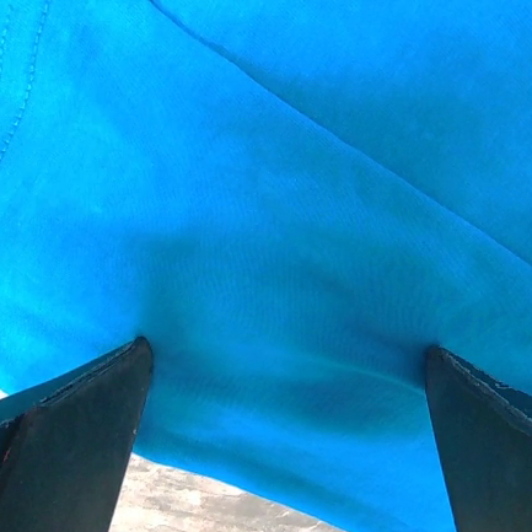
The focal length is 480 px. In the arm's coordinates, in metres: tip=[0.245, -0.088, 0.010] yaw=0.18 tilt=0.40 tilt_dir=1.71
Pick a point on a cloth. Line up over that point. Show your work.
Cloth: pixel (300, 193)
Where the gripper would land: (286, 355)
Gap right in the picture ≈ 0.004 m
Gap up in the picture ≈ 0.051 m
Picture right, in the arm's axes = (cos(yaw), sin(yaw)) = (cos(0.18), sin(0.18)) = (0.984, 0.179)
Picture up, in the arm's axes = (-sin(yaw), cos(yaw)) = (-0.179, 0.984)
Move = gap right · picture right + gap up · picture up = 0.004 · (0.984, 0.179) + 0.051 · (-0.179, 0.984) = (-0.005, 0.051) m
Goal = tip + move = (0.245, -0.088) + (-0.005, 0.051) = (0.240, -0.037) m
Distance to move = √((-0.005)² + 0.051²) = 0.051 m
Already lined up (within 0.02 m)? 0.051 ≥ 0.02, so no
